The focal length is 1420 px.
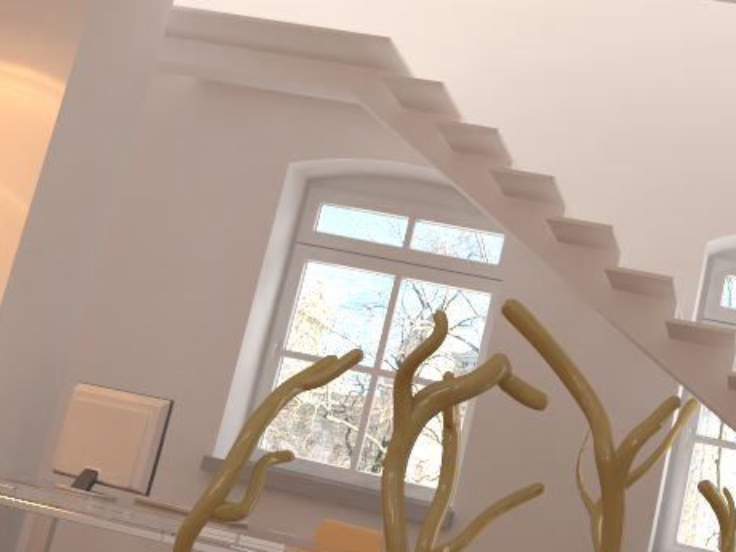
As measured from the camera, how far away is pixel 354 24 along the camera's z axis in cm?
785

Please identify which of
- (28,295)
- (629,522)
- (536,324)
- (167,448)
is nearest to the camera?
(536,324)

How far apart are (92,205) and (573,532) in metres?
2.79

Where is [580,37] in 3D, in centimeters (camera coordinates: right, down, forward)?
(114, -128, 750)

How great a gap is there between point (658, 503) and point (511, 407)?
0.87 m

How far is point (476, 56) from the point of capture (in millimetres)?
7632

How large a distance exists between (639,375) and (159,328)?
2.58 meters

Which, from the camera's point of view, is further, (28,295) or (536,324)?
(28,295)

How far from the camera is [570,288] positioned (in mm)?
7234

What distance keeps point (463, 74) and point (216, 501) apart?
6929 mm

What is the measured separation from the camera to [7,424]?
6.10 m

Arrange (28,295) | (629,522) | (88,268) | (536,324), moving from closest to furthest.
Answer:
(536,324), (28,295), (88,268), (629,522)

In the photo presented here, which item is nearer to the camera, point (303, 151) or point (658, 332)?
point (658, 332)

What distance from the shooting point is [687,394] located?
732cm

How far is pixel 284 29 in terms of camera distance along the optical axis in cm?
677

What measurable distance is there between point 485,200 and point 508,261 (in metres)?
0.69

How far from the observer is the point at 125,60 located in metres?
6.44

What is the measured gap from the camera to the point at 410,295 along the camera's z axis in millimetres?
9643

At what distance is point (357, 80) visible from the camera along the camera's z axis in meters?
7.04

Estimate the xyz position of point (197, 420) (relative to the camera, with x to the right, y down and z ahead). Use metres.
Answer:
(-0.89, 0.75, 7.60)

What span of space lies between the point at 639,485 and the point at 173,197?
297 centimetres

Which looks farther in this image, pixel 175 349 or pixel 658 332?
pixel 175 349

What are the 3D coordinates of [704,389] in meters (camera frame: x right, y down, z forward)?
(1.51, 0.51, 6.30)
